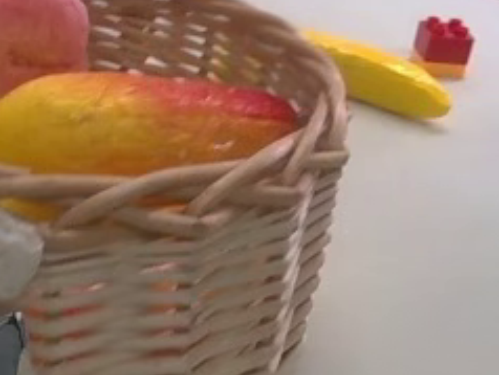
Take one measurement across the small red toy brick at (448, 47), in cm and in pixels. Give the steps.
Physical size ~ 4.0 cm
Edges: (415, 43), (473, 51)
Size in pixels = sqrt((473 - 415)**2 + (51 - 43)**2) = 59 px
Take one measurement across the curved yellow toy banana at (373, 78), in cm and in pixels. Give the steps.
Physical size ~ 3.0 cm
Edges: (366, 101), (383, 54)
Size in pixels = sqrt((383 - 366)**2 + (101 - 54)**2) = 50 px
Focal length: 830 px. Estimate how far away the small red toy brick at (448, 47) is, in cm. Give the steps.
Distance from the camera = focal length * physical size / size in pixels = 830 * 4.0 / 59 = 56.3 cm
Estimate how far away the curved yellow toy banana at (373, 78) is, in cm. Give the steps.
Distance from the camera = focal length * physical size / size in pixels = 830 * 3.0 / 50 = 49.8 cm
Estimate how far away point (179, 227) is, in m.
0.192
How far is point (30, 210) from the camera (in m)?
0.183
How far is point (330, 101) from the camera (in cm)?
25.7
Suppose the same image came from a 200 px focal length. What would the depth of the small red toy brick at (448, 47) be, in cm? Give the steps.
Distance from the camera = focal length * physical size / size in pixels = 200 * 4.0 / 59 = 13.6 cm
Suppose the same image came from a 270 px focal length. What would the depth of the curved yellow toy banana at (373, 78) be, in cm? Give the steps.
Distance from the camera = focal length * physical size / size in pixels = 270 * 3.0 / 50 = 16.2 cm
